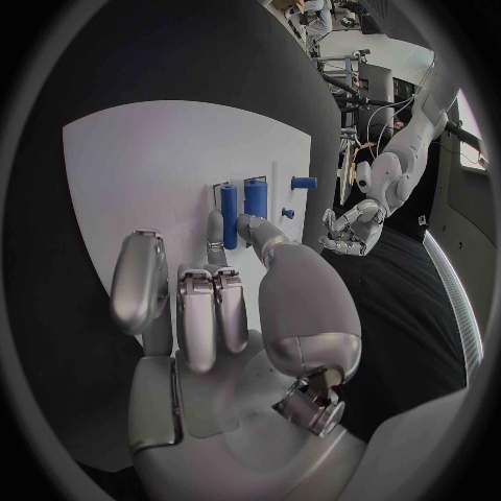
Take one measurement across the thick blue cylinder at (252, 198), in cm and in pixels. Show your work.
True size ≈ 2.3 cm
Endpoints: (245, 198), (266, 198)
Size in the image = 266 - 245 = 21 px
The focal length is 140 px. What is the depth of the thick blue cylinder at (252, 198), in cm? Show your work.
Distance = focal length · true size / size in the image = 140 · 2.3 / 21 = 15.3 cm
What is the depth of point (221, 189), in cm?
12.3
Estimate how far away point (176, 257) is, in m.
0.126
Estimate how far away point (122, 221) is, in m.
0.082
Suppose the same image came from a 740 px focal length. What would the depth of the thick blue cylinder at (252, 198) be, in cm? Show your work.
Distance = focal length · true size / size in the image = 740 · 2.3 / 21 = 81.0 cm
